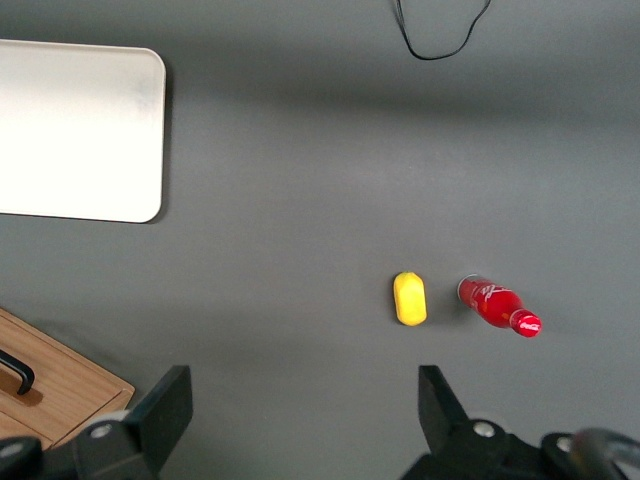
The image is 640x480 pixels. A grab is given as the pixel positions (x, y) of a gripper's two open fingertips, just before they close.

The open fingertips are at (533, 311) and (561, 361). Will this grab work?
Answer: No

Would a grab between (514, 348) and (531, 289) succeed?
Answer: Yes

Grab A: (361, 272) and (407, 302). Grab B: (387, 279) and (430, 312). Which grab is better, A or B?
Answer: B

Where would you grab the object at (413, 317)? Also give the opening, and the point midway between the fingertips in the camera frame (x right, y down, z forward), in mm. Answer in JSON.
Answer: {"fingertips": [[387, 299], [427, 294]], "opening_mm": 62, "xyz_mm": [127, 87, 593]}

